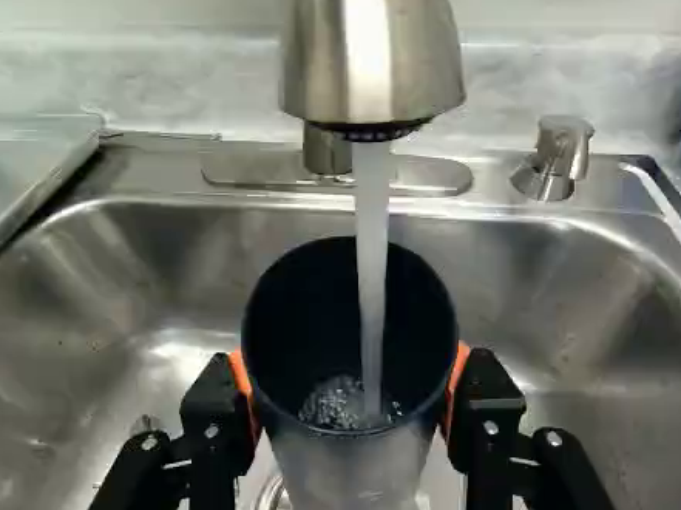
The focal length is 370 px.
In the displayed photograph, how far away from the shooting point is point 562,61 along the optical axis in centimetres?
33.6

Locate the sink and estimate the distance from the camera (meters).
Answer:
(627, 331), 0.289 meters

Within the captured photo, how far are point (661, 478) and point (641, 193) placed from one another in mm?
228

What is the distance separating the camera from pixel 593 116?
362 mm

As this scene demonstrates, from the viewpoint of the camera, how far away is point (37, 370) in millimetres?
335

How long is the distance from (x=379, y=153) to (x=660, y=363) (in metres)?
0.288

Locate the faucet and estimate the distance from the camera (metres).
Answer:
(372, 22), 0.089 metres

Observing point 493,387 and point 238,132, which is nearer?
point 493,387

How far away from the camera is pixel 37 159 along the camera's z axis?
1.309ft

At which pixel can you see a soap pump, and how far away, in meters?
[553,159], 0.301 meters

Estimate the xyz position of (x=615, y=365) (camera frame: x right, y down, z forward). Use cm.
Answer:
(23.2, 9.4, 30.2)

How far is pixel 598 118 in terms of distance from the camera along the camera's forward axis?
36.2 cm

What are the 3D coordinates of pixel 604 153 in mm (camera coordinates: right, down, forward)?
(264, -101, 365)

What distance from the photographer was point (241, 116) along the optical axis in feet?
1.347

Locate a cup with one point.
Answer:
[357, 476]

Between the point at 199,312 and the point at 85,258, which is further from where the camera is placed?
the point at 199,312

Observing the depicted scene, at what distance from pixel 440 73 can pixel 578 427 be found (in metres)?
0.386

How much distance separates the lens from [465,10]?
13.48 inches

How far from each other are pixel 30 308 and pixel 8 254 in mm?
53

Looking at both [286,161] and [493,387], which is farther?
[286,161]

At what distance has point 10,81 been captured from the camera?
414 millimetres
